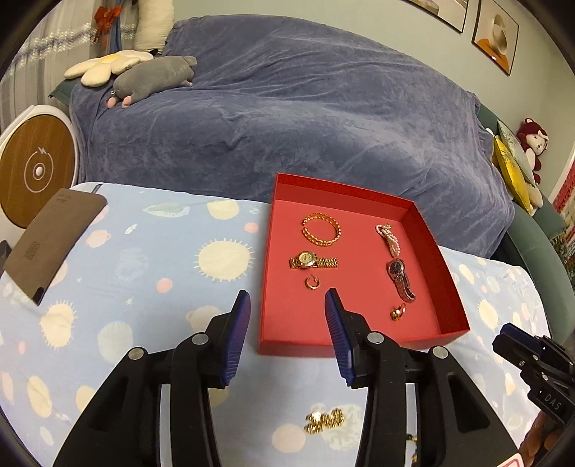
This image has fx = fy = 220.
How much deeper does the blue blanket near column 306, row 108 sit in the image than the red tray near column 362, row 284?
(A) 19in
(B) 35in

(A) 19in

From the blue blanket near column 306, row 108, how far is the red tray near column 362, row 284?
(A) 55in
(B) 187in
(C) 30in
(D) 101in

(C) 30in

What depth does the camera see the surface at column 144, row 344 at?
(A) 14in
(B) 7in
(C) 9in
(D) 5in

(B) 7in

what is distance of the dark watch near column 401, row 280 to the camera
(A) 6in
(B) 11in
(C) 18in
(D) 32in

(B) 11in

Out of the gold watch near column 312, row 260 and the surface at column 353, row 209, which one is the farther away?
(A) the surface at column 353, row 209
(B) the gold watch near column 312, row 260

(A) the surface at column 353, row 209

